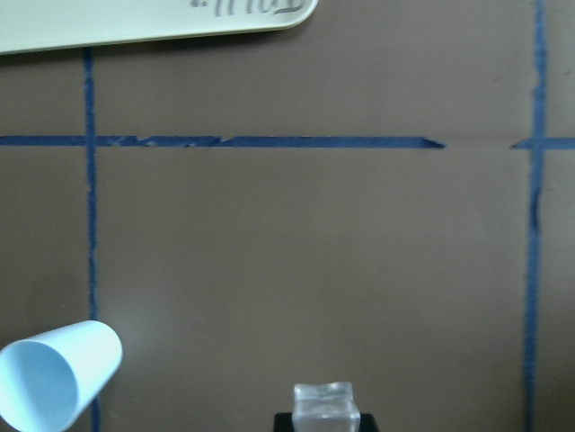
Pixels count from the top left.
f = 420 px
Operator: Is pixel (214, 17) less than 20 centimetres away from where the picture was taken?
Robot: no
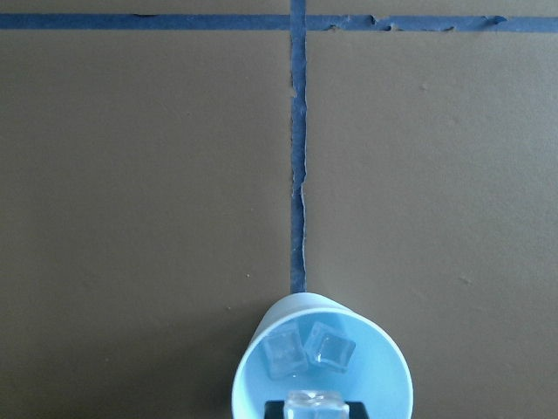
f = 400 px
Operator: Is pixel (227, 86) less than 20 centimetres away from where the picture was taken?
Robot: no
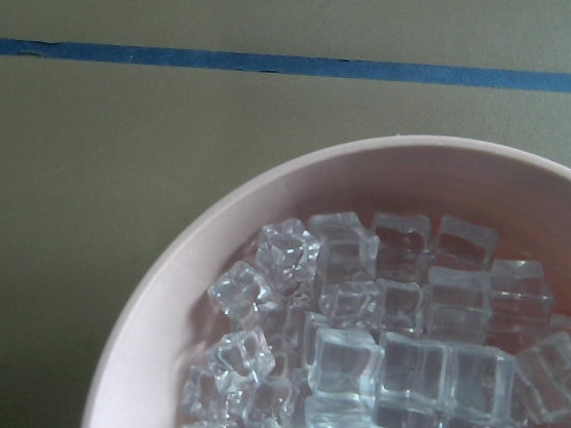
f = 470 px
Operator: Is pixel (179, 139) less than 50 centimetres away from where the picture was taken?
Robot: yes
